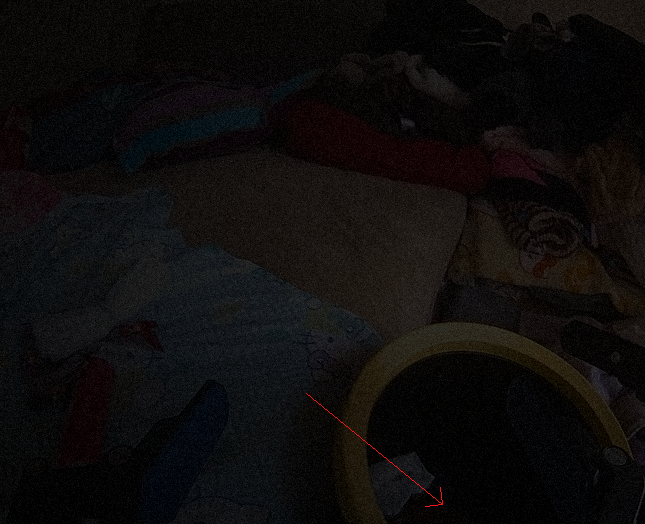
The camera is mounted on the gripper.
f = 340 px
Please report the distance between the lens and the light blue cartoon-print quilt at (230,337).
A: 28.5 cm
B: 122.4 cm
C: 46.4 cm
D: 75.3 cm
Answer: A
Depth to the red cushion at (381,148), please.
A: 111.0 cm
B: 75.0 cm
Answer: B
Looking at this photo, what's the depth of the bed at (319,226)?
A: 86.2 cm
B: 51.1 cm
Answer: B
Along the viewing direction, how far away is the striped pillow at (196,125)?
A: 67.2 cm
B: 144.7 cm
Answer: A
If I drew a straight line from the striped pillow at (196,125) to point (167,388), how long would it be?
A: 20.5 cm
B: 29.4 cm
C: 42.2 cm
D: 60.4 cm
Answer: D
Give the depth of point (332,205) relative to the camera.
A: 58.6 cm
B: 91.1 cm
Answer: A
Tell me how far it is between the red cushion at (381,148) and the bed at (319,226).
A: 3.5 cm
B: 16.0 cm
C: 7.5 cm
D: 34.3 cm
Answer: D
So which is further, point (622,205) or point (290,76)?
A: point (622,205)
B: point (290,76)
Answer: B
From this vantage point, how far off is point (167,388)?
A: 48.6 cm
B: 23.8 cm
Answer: B
